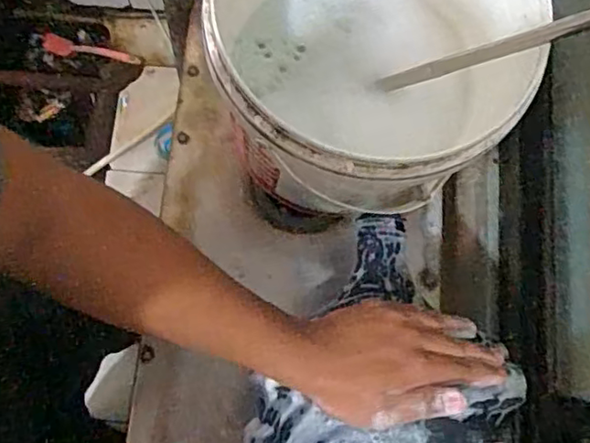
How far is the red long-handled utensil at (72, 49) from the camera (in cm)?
167.4
